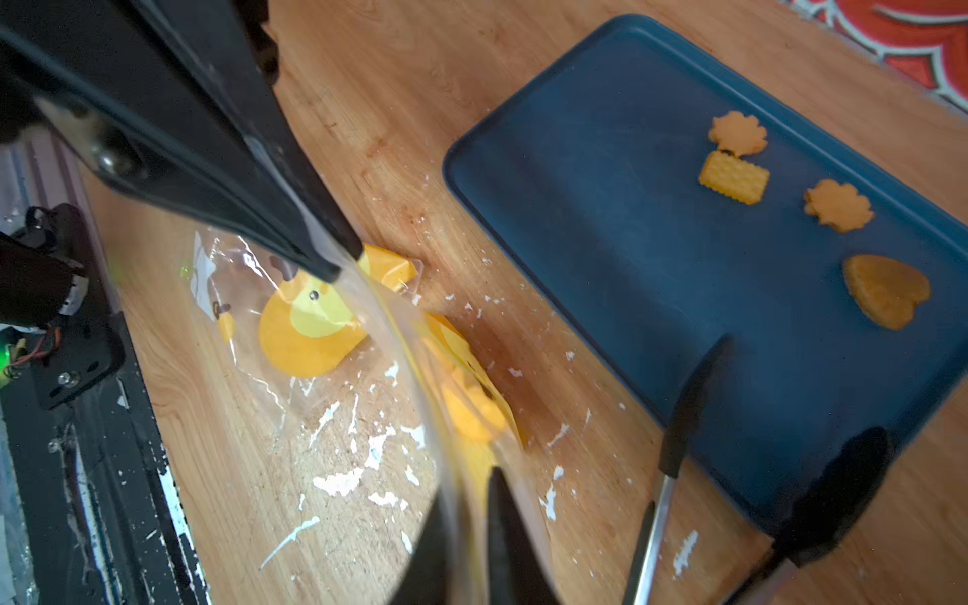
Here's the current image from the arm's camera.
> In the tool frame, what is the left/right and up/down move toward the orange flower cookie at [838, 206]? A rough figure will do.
The move is 291 millimeters to the right and 25 millimeters up.
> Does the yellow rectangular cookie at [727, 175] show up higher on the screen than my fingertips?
Yes.
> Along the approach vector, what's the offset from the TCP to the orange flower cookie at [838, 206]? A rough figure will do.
That'd be 212 millimeters.
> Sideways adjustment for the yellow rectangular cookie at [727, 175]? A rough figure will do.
214 millimeters to the right to line up with the yellow rectangular cookie at [727, 175].
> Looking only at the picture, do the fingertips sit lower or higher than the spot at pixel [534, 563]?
The fingertips are higher in the picture.
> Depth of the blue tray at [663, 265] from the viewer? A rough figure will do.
The camera is 281 millimeters from the blue tray at [663, 265].
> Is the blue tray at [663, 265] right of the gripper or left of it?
I'd say right.
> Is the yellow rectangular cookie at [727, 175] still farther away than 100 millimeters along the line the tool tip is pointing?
Yes
